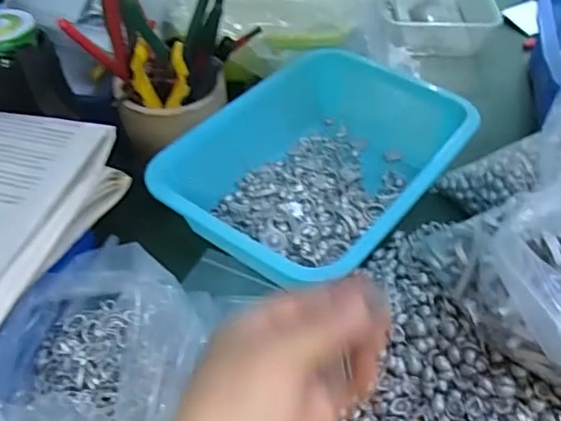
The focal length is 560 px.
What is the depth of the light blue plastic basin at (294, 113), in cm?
50.1
